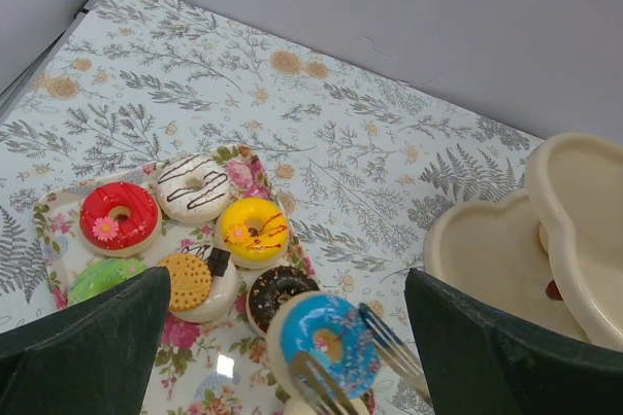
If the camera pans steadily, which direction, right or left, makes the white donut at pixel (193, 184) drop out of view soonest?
right
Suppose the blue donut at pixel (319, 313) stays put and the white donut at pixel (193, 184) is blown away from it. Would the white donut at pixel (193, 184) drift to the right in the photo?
no
